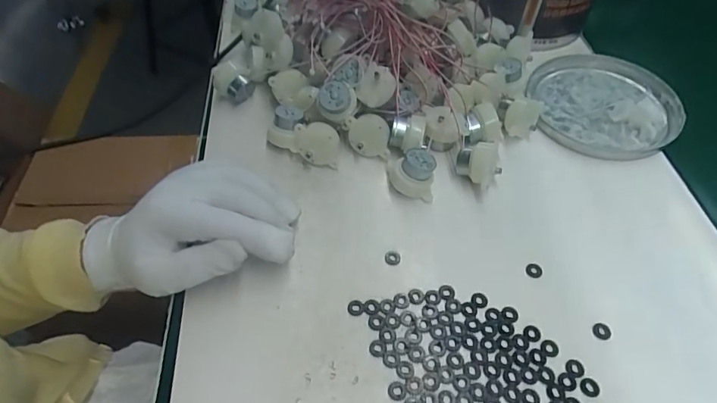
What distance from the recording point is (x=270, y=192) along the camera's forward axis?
0.312 meters

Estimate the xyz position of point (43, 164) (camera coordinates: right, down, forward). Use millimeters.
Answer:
(-452, -53, 648)

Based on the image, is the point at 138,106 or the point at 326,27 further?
the point at 138,106

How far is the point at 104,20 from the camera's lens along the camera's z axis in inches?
61.82

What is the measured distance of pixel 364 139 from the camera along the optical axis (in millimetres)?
360

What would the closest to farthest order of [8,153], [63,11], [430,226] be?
[430,226], [8,153], [63,11]

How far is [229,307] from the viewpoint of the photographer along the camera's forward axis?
0.286 meters

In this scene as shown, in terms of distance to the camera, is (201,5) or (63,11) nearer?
(201,5)

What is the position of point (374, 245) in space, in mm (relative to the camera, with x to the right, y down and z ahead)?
(11, 31, 322)

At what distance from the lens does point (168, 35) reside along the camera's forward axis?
1.356 meters

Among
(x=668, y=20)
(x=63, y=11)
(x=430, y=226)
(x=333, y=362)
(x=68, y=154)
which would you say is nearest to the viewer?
(x=333, y=362)

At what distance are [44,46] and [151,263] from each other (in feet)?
5.857

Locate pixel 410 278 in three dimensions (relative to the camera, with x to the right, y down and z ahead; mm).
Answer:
(35, 52, 303)

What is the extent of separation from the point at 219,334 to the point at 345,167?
0.519 ft

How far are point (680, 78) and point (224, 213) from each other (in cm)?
66.8

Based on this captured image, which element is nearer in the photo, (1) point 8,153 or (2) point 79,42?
(1) point 8,153

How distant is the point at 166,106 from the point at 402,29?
1.460 m

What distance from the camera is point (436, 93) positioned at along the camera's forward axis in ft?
1.266

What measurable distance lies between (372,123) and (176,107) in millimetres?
1430

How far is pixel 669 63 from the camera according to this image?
62.4 cm

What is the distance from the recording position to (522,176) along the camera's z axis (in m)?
0.361

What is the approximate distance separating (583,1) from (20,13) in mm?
1871

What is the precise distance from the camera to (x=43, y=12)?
1.562 m
